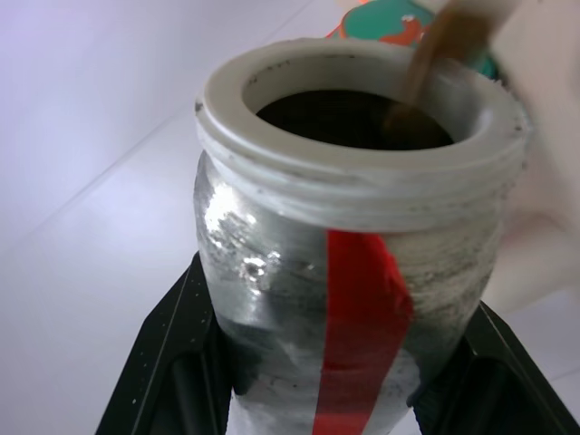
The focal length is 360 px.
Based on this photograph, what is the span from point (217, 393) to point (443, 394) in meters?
0.042

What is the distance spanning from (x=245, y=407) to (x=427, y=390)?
0.038 metres

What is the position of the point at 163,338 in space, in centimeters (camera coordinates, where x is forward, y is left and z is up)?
(6.0, 2.1, -2.0)

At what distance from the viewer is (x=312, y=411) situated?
6.5cm

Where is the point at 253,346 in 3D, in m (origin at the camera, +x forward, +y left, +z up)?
(0.059, 0.006, -0.021)

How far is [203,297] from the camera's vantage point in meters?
0.067

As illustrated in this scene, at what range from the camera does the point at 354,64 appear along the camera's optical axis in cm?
6.2

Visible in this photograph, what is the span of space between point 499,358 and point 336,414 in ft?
0.099

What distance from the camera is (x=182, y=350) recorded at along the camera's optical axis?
0.190 ft

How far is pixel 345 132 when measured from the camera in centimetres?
6.9

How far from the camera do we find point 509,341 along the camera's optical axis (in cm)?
6.4

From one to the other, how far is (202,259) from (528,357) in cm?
6.0

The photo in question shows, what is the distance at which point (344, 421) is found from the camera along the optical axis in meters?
0.067

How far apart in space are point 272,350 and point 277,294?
0.010 m

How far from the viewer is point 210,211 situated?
5.7cm

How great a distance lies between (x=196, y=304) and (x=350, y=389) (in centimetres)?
3.1

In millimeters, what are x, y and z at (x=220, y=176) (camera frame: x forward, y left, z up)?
(54, 11, 7)

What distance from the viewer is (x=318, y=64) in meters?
0.062
